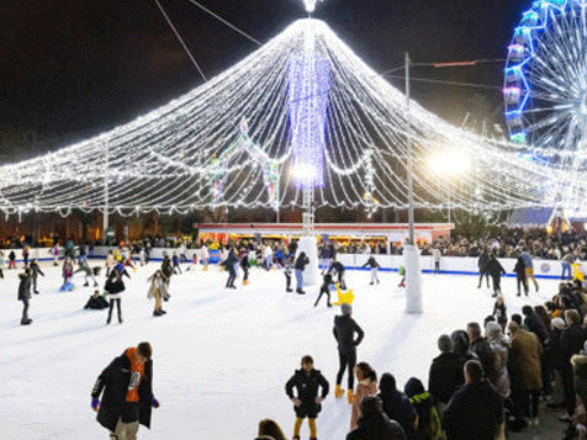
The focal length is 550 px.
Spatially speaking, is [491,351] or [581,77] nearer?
[491,351]

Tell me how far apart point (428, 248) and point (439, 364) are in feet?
74.6

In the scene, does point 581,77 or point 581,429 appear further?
point 581,77

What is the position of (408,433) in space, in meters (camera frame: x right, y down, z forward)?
(0.82, 1.53, 4.06)

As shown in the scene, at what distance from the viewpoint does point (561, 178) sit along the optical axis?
17876mm

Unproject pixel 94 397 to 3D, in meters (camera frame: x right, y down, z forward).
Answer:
(-1.70, 1.51, 4.60)

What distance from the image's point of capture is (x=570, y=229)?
37.3 meters

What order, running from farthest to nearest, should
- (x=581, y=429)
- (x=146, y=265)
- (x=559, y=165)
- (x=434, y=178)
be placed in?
1. (x=434, y=178)
2. (x=146, y=265)
3. (x=559, y=165)
4. (x=581, y=429)

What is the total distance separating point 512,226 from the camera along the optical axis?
145 feet

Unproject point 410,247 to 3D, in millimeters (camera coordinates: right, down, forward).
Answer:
(2794, 651, 13621)

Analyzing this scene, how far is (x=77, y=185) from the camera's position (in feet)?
93.2

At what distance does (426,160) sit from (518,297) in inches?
795

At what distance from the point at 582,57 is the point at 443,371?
2256 centimetres

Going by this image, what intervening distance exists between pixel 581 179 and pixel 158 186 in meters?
26.2

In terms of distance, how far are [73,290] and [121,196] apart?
20.7 meters

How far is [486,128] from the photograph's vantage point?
46.0m

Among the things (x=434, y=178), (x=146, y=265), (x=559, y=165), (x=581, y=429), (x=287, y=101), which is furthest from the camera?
(x=434, y=178)

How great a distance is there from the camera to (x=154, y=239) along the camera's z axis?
37.9 metres

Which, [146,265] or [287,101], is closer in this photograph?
[287,101]

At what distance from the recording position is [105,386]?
4.57 m

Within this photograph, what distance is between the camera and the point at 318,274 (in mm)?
20592

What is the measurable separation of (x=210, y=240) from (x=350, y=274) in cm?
1417

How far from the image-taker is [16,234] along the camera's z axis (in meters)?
42.2
